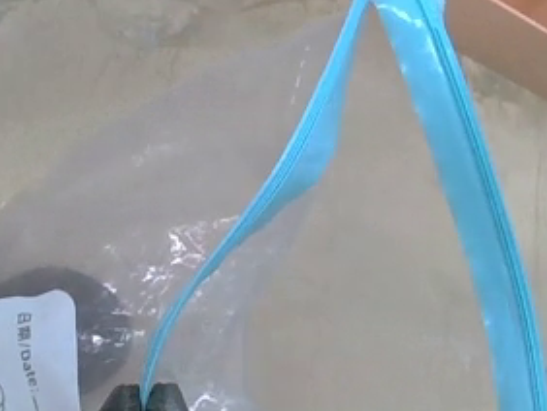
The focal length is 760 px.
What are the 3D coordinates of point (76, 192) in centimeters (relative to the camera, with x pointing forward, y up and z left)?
(31.4, 0.5, 8.3)

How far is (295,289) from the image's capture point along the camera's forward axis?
13.77 inches

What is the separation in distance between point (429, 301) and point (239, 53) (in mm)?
152

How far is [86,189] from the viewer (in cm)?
31.6

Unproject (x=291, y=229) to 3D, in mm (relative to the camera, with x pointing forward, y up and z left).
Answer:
(351, -12, -8)

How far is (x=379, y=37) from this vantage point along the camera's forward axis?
404 mm

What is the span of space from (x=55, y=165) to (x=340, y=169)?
0.137 meters

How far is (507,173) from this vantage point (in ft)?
1.364

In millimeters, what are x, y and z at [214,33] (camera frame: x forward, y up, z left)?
(367, 81, 29)

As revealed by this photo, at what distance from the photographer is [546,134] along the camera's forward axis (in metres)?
0.433

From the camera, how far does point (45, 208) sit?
308 millimetres

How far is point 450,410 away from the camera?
0.366 m

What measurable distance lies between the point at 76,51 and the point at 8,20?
0.105 ft

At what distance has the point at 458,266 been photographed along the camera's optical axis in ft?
1.274

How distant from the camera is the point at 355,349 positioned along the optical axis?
0.354 meters
